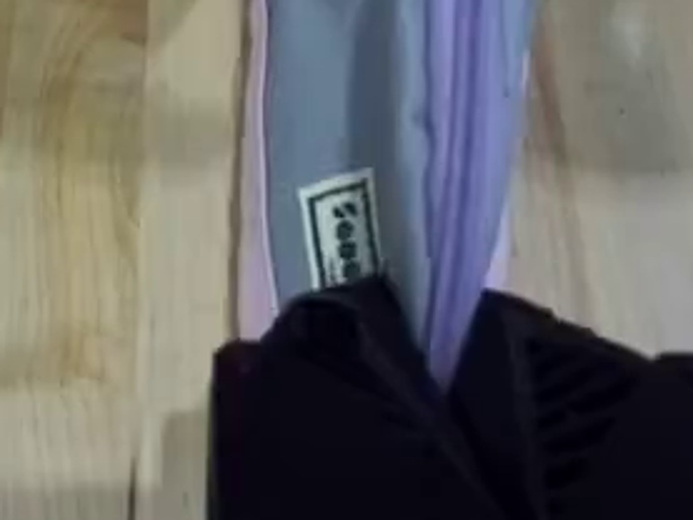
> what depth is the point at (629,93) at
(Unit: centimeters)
about 32.1 centimeters
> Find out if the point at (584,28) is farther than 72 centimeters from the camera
no
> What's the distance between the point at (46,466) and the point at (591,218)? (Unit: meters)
about 0.182 meters
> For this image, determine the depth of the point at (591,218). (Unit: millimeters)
about 301 millimeters
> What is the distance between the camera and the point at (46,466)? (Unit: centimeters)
about 24.2 centimeters
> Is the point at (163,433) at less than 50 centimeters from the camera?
yes
